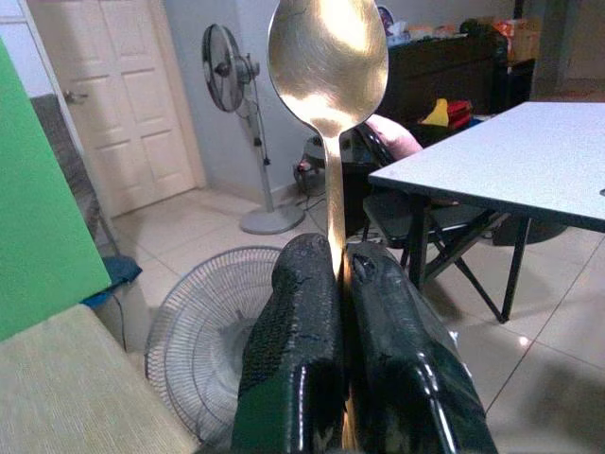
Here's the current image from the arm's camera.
**The spoon at <328, 57> — depth? (in cm)**
11.7 cm

**The surface at <250, 267> to the spoon at <328, 57>, how far? (in cm)**
72.5 cm

**How much distance separates the camera from the surface at <250, 267>? (in cm)**
81.8 cm

**Tell me how far it is between the surface at <388, 183> and the surface at <19, 200>. (in cm)**
52.0 cm

**the camera and the surface at <404, 332> less than 3 cm apart? (Y/N)**
N

**Between the surface at <190, 375> and the surface at <271, 68>, how far is it? (in cm)**
71.6 cm

**Depth to the surface at <19, 200>, please. (in cm)**
33.2 cm

